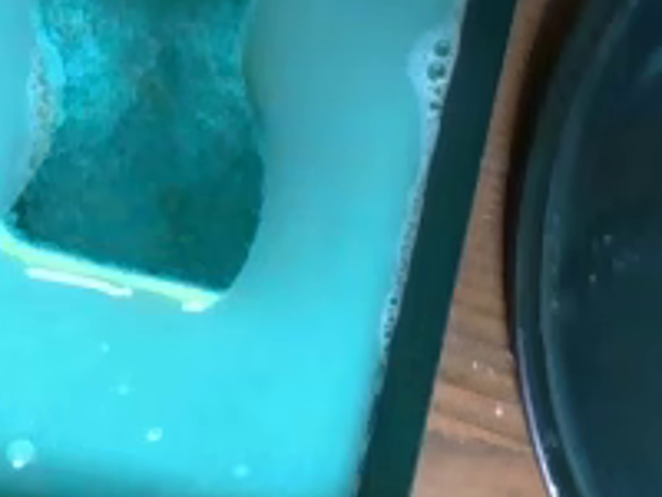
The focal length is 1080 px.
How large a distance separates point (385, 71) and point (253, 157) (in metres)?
0.056

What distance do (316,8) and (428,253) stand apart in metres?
0.081

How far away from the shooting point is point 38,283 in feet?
1.017

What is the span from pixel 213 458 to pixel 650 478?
141 mm

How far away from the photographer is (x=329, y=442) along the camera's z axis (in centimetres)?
32.0

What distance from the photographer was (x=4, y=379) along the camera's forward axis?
12.09 inches

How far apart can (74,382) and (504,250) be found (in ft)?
0.449

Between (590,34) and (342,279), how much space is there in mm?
112

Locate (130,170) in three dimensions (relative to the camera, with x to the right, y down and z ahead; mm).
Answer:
(-52, -20, 292)

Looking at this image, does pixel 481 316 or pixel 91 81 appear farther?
pixel 481 316

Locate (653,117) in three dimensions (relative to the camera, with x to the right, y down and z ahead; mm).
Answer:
(106, -43, 348)

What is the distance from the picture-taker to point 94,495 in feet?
1.015

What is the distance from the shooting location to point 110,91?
29.5 centimetres

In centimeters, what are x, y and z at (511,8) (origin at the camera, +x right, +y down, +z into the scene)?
(5.6, -7.4, 33.2)

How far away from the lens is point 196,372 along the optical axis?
0.316m

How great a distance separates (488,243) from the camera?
0.340m

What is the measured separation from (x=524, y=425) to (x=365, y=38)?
131mm

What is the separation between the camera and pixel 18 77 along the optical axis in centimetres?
31.3

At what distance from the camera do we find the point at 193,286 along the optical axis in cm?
29.4
